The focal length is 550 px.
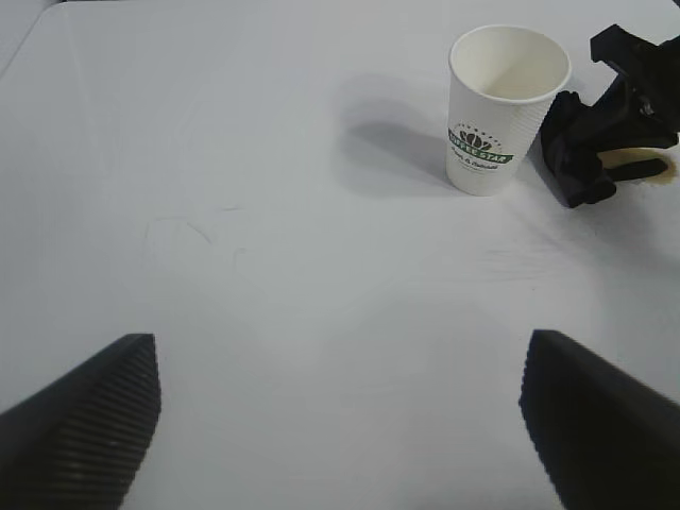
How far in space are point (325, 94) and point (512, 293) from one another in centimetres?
27.9

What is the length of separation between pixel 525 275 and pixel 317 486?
22.2cm

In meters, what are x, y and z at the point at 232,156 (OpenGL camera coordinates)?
(-0.107, 0.079, -0.516)

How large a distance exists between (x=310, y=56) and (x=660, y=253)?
1.278 ft

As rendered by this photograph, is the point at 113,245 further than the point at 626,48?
Yes

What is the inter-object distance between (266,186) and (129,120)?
0.167 m

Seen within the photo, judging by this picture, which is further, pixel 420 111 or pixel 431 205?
pixel 420 111

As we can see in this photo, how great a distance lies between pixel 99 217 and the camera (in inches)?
18.80

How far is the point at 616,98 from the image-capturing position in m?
0.422

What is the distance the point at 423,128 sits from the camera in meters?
0.531

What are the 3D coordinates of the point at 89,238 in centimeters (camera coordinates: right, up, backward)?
(-21.6, 0.2, -46.5)

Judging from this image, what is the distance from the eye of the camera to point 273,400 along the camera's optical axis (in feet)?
1.257

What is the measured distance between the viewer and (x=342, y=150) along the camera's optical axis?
51.7 centimetres

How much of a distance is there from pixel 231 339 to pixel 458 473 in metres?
0.184

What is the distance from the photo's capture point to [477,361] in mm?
395

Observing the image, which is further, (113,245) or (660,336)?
(113,245)

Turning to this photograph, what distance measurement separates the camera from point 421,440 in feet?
1.198

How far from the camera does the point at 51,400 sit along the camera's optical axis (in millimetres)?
89

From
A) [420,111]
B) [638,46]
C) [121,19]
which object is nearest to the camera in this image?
[638,46]

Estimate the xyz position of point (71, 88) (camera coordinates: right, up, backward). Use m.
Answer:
(-0.286, 0.158, -0.576)

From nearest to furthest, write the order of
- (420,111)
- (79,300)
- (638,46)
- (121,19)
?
(638,46)
(79,300)
(420,111)
(121,19)

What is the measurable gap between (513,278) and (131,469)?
36.9cm

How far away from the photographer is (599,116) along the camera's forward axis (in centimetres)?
43.8
